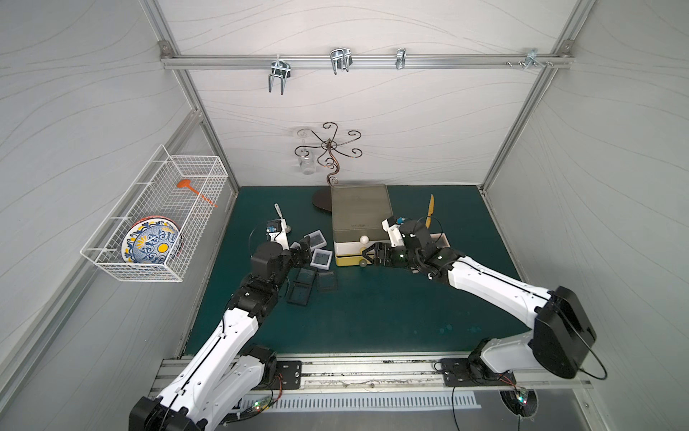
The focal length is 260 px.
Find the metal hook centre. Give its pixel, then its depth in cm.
(340, 57), 78.2 cm
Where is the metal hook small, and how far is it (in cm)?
(400, 62), 79.5 cm
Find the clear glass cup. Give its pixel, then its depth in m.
(307, 167), 1.055 m
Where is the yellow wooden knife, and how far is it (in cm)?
(431, 200), 119.0 cm
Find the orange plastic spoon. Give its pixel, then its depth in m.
(185, 183), 0.797 m
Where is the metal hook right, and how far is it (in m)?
(532, 58), 0.779 m
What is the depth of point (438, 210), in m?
1.157
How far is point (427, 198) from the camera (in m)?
1.197
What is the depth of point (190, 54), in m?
0.821
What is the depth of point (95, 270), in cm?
54.7
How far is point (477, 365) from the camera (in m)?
0.660
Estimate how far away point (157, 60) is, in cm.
77.6
